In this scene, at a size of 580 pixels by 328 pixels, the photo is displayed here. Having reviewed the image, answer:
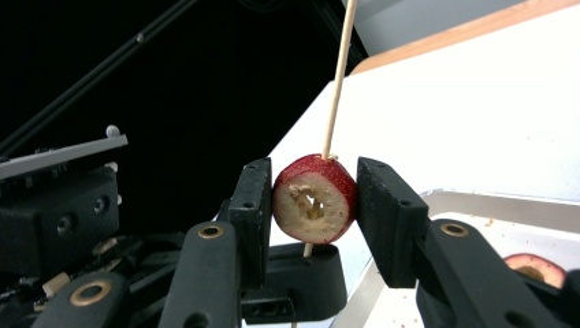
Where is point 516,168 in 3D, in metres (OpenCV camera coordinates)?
(0.154, 0.004, 0.201)

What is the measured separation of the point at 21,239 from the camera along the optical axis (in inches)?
4.22

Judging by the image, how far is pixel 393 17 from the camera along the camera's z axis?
1.523 meters

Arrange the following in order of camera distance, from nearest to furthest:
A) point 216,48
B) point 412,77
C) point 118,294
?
point 118,294
point 412,77
point 216,48

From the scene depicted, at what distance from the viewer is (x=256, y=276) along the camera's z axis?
7.1 centimetres

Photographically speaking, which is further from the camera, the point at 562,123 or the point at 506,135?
the point at 506,135

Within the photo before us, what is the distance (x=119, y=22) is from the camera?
105.0 centimetres

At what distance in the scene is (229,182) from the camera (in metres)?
1.302

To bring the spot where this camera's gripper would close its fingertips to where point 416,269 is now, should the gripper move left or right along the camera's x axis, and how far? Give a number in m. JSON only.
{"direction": "right", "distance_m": 0.021}

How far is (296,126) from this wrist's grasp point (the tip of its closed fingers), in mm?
447

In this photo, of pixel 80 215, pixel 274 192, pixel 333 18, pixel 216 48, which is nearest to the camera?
pixel 274 192

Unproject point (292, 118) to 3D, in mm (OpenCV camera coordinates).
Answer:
(13, -226, 1479)

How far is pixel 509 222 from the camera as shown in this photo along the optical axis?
175mm

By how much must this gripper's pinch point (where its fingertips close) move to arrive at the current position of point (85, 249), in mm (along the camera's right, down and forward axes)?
(-97, 30, 15)

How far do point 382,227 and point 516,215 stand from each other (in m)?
0.141

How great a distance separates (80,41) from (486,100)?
3.925 feet

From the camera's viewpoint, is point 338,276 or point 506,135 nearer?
point 338,276

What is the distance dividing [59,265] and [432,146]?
0.907ft

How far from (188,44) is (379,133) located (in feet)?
3.540

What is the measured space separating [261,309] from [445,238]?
7.0cm

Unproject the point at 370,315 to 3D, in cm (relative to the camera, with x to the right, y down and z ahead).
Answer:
(5.2, 9.8, 19.2)

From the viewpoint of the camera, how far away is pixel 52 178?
0.127m

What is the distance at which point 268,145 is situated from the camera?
4.632 ft

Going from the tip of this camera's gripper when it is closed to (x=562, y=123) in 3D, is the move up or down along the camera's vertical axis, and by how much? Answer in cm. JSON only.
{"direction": "up", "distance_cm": 3.4}

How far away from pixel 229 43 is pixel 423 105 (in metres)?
1.137

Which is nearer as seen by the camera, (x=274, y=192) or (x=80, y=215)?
(x=274, y=192)

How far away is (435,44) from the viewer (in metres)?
0.449
